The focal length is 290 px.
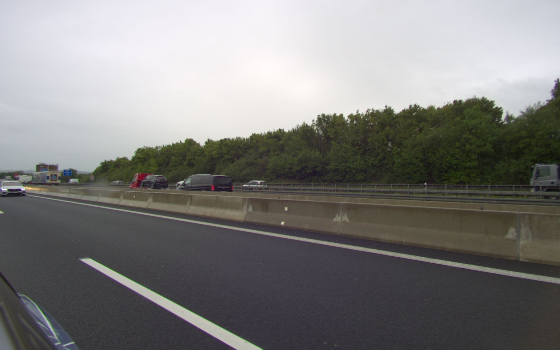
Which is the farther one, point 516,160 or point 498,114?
point 498,114

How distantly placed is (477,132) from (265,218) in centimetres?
3652

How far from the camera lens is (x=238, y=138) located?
244 ft

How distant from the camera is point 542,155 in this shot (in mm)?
31179

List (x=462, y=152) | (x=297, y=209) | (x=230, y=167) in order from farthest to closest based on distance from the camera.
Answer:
(x=230, y=167)
(x=462, y=152)
(x=297, y=209)

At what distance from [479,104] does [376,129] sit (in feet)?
44.8

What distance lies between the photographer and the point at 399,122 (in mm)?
45474

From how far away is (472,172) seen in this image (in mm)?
36164

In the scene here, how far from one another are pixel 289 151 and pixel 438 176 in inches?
1057

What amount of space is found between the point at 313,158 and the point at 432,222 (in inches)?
1737

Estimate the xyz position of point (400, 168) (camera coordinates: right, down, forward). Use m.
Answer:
(17.87, -0.78, 41.57)

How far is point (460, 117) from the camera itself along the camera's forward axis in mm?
41396

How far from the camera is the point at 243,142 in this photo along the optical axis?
72.8 m

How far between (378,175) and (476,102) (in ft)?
52.8

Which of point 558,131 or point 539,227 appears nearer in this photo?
point 539,227

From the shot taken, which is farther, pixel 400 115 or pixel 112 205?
pixel 400 115

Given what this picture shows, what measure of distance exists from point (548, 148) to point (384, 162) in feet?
60.2

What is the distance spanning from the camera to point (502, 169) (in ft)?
109

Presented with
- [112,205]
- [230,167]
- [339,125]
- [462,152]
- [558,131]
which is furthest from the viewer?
[230,167]

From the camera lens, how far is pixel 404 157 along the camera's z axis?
1615 inches

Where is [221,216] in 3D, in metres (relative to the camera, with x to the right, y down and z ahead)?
(-1.93, 1.47, 10.38)

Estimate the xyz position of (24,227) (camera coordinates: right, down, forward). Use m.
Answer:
(-8.10, 1.67, 9.40)

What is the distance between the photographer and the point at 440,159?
37.7m
